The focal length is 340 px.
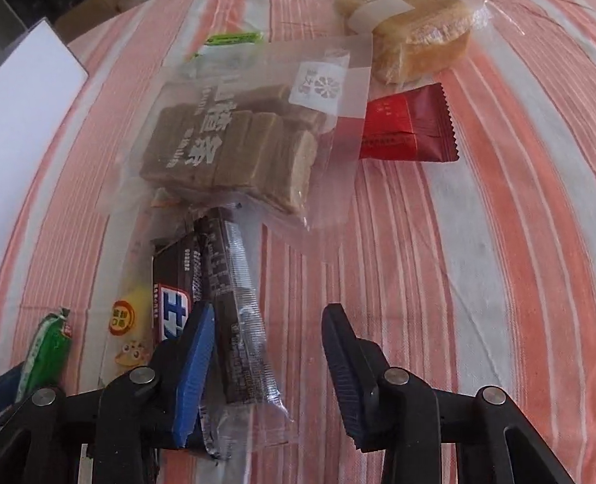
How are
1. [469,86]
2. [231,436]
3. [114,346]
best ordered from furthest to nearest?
[469,86] → [114,346] → [231,436]

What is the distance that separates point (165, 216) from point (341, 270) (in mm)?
99

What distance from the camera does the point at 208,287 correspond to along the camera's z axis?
0.136 m

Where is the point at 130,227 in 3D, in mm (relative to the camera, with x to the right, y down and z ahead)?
(-100, -8, 185)

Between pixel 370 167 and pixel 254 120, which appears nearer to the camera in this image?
pixel 254 120

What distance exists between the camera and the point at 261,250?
0.159 m

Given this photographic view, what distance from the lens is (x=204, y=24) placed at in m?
0.285

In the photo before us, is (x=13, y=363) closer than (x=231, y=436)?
No

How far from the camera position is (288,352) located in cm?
13.6

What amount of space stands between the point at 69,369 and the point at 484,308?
21.6 centimetres

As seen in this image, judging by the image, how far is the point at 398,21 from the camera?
149 millimetres

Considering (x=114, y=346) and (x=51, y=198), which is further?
(x=51, y=198)

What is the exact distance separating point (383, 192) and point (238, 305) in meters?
0.085

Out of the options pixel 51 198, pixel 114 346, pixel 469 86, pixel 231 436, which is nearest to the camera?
pixel 231 436

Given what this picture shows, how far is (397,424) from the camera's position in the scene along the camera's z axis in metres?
0.068

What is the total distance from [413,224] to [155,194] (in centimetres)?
14.7

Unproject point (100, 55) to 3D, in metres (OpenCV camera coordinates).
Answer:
(-0.253, -0.243, 0.334)

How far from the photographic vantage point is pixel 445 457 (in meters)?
0.101

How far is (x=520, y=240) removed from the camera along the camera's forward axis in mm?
131

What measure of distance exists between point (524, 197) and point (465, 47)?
10.4 centimetres

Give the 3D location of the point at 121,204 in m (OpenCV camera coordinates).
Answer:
(-0.113, -0.024, 0.196)

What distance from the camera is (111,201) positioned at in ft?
0.655

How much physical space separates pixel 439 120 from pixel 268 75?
83 mm
